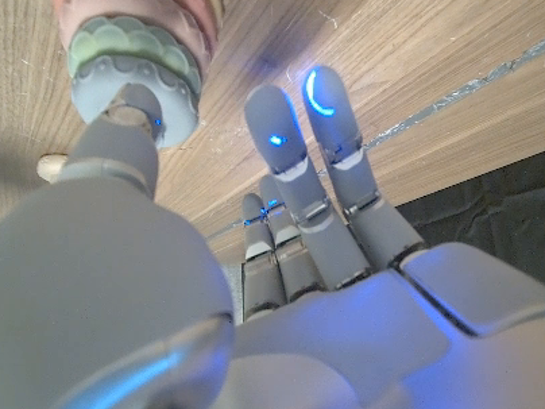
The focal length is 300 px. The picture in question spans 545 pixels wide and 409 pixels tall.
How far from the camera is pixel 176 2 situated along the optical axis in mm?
165

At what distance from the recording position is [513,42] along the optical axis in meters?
0.24

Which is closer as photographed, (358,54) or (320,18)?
(320,18)

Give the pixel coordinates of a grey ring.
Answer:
(134, 73)

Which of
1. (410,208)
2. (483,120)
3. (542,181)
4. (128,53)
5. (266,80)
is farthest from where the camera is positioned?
(410,208)

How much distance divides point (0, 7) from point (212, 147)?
0.632 ft

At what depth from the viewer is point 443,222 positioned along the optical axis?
1.741 ft

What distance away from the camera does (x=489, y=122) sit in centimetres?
34.8

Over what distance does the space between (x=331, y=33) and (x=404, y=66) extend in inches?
3.14

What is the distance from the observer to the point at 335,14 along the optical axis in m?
0.22

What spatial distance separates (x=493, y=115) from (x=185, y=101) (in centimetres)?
35.1

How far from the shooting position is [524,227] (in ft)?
1.41

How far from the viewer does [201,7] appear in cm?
17.5

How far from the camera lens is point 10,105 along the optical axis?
291mm

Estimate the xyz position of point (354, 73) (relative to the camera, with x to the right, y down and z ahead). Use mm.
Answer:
(74, -107, 271)

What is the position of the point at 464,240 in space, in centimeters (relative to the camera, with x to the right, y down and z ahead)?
(33.6, 5.8, 49.4)

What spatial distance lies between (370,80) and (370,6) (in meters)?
0.07

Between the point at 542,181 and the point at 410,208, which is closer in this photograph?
the point at 542,181
